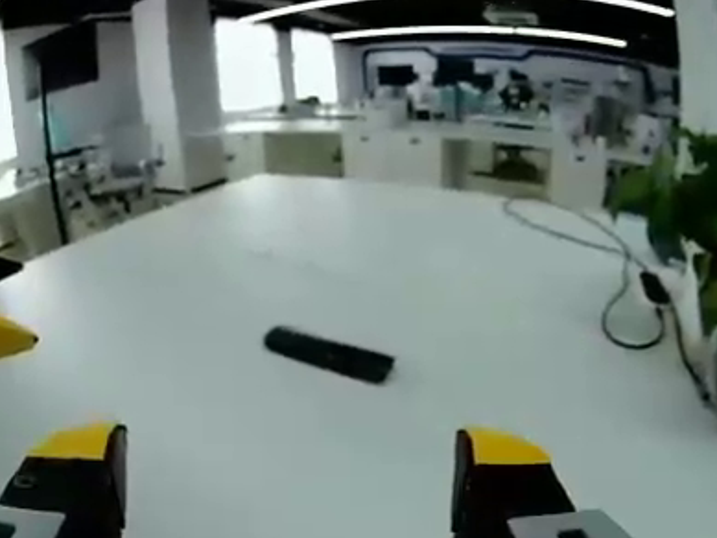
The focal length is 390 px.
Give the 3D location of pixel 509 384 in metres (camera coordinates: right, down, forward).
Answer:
(0.162, 0.121, 0.378)

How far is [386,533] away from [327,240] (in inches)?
22.53

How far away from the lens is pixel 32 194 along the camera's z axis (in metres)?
1.53

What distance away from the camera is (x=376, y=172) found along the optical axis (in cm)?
282.8

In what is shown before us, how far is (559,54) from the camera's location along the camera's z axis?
4.19m

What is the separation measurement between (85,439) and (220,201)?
1003 mm

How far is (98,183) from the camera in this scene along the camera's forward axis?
8.768ft

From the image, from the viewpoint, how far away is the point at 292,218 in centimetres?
86.6

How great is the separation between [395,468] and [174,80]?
401.2 cm

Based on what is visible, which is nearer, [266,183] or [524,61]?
[266,183]

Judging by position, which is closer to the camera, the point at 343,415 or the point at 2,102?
the point at 343,415

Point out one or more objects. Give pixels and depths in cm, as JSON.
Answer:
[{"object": "remote", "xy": [327, 354], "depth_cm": 41.3}]

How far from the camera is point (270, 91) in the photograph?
15.312 ft

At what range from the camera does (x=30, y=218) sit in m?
1.56

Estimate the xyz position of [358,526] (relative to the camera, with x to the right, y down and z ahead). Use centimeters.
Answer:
(0.9, 18.7, 24.1)

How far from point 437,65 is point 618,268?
508.0cm

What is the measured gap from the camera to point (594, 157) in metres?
2.17

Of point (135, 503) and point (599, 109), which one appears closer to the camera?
point (135, 503)
